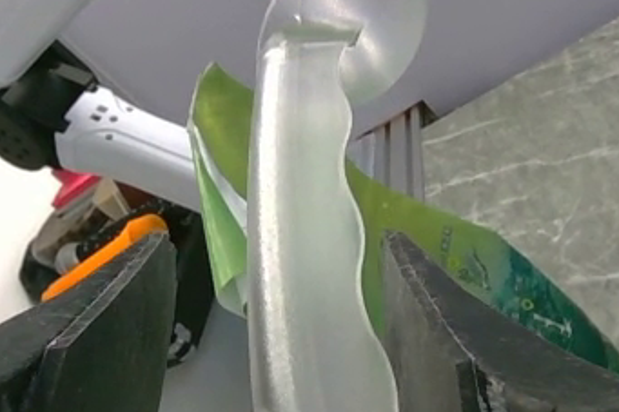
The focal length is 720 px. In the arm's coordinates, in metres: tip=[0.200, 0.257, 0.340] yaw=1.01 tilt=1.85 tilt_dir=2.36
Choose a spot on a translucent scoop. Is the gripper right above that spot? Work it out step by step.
Translucent scoop: at (349, 8)
Where the gripper would land: (275, 246)
Error right in the image ≈ 0.034 m
Error up in the image ≈ 0.055 m
Image right, in the arm's axes = (cos(yaw), sin(yaw)) = (cos(1.01), sin(1.01)) = (0.532, 0.847)
Image up, in the arm's axes = (-sin(yaw), cos(yaw)) = (-0.847, 0.532)
Move = error right · image right + error up · image up = 0.034 · (0.532, 0.847) + 0.055 · (-0.847, 0.532) = (-0.028, 0.058) m
New position = tip + move = (0.200, 0.257) + (-0.028, 0.058) = (0.172, 0.315) m
Distance to move = √((-0.028)² + 0.058²) = 0.064 m
Lined up (within 0.02 m)? 0.064 ≥ 0.02, so no
